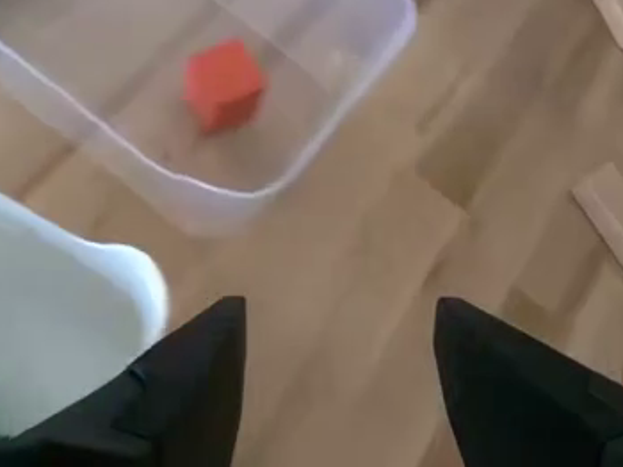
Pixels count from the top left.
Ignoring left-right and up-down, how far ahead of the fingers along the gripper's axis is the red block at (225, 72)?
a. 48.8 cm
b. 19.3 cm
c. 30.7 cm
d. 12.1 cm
b

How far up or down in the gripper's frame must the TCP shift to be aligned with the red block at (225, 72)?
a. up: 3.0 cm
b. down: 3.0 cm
a

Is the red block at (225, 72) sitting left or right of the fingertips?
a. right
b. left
b

